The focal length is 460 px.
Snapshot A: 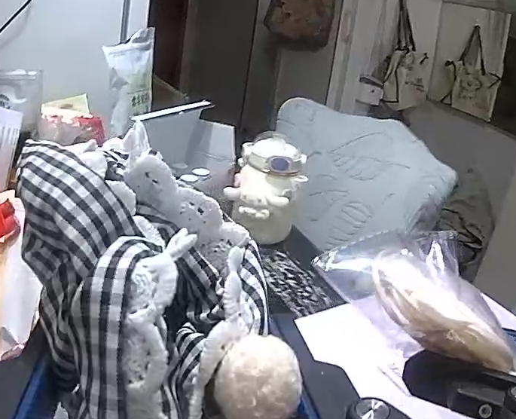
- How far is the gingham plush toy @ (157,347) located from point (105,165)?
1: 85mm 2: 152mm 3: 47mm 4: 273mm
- 3: 47mm
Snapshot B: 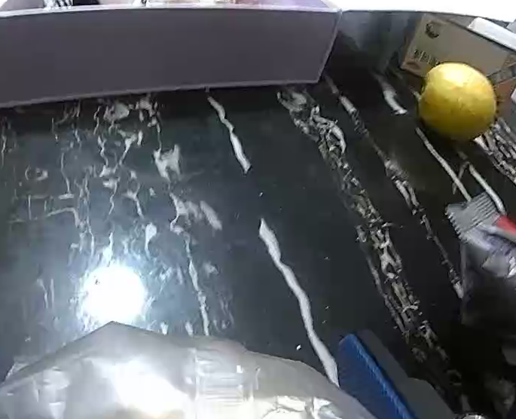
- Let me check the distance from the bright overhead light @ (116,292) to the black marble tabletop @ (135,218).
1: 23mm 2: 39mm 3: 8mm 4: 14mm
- 2: 39mm
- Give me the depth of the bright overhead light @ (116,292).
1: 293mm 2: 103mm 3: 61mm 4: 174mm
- 4: 174mm
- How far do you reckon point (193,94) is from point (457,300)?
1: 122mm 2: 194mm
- 2: 194mm
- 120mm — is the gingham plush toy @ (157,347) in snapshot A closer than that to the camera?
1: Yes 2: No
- 1: Yes
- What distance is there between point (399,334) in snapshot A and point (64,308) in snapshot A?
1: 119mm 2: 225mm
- 1: 119mm
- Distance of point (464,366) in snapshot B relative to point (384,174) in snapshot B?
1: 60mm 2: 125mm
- 2: 125mm
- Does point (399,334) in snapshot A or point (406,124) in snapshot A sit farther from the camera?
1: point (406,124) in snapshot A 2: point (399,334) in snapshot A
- 1: point (406,124) in snapshot A
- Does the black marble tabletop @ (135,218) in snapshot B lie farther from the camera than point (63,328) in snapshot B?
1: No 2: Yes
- 2: Yes
